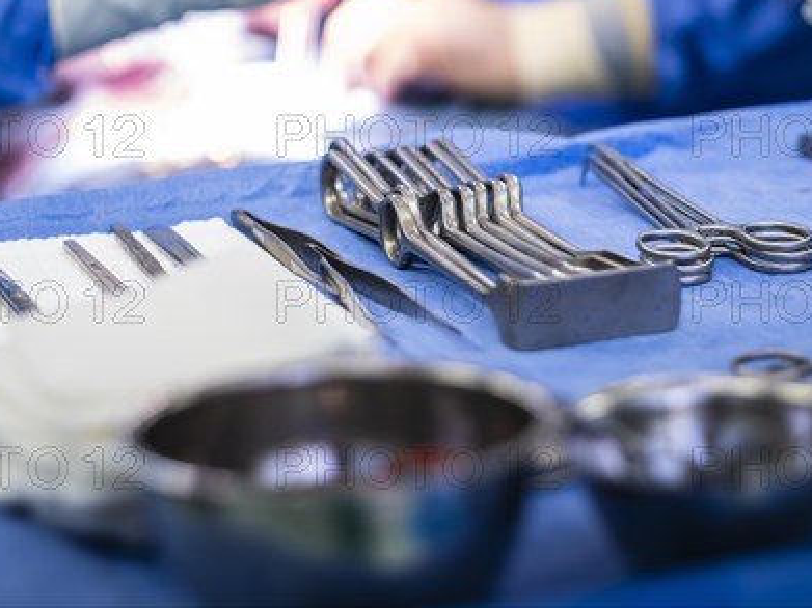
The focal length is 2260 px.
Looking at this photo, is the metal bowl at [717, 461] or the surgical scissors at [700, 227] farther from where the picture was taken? the surgical scissors
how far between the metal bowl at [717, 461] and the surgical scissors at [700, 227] about 0.352 m
